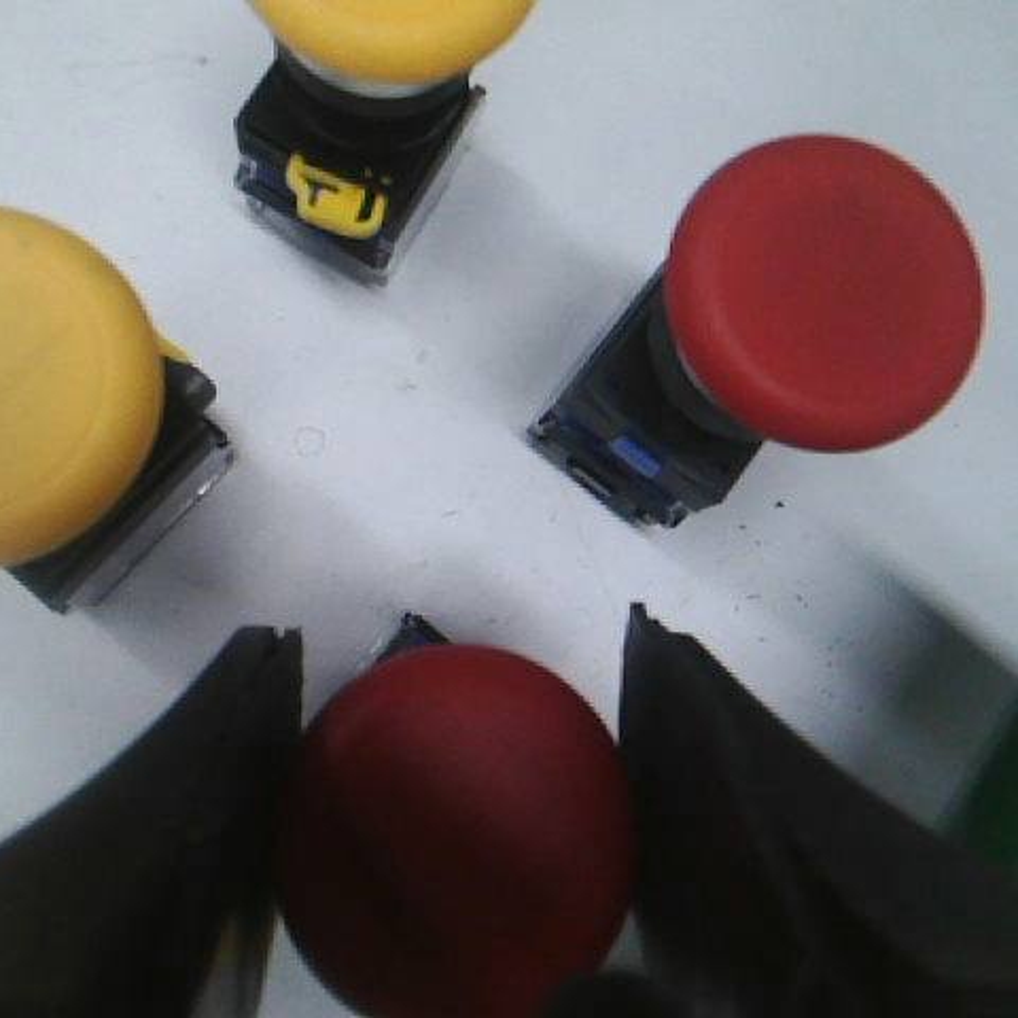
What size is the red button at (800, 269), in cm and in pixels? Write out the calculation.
Physical size ≈ 3.7 cm
Edges: (711, 180), (939, 408)
Size in pixels = √((939 − 711)² + (408 − 180)²) = 322 px
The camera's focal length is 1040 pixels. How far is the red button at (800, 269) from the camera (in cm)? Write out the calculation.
Distance = focal length × physical size / size in pixels = 1040 × 3.7 / 322 = 12.0 cm
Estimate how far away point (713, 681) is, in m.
0.10
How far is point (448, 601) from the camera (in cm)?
18.3
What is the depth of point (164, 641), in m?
0.17
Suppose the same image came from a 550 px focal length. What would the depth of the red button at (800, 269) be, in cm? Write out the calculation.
Distance = focal length × physical size / size in pixels = 550 × 3.7 / 322 = 6.3 cm
